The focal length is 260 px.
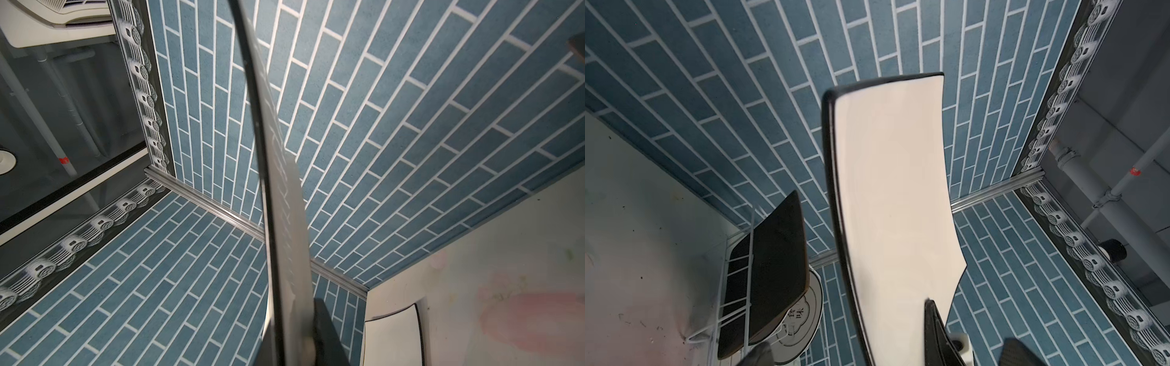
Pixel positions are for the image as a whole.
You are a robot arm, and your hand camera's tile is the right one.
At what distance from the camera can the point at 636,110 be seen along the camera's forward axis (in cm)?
42.8

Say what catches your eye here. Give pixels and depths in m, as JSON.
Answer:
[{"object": "round plate", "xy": [801, 320], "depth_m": 0.513}]

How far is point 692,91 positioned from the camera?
433 mm

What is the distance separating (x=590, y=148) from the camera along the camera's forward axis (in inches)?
14.52

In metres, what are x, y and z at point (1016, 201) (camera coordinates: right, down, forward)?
(0.494, 0.065, 0.920)

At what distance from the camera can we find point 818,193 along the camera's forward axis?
688 mm

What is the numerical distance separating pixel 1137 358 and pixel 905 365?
2.818ft

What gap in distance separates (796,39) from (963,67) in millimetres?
324

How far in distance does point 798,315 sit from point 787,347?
0.180 ft

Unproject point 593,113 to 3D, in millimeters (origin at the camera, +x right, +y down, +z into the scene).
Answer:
(-420, -96, 414)

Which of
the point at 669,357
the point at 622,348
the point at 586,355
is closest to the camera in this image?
the point at 586,355

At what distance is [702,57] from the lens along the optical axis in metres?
0.405

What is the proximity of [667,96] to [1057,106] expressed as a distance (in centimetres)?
87.1

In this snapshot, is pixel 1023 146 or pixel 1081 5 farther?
pixel 1023 146

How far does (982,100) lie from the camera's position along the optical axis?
2.056 feet

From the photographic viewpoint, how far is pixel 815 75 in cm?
47.1

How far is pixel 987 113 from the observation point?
26.02 inches

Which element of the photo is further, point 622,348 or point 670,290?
point 670,290
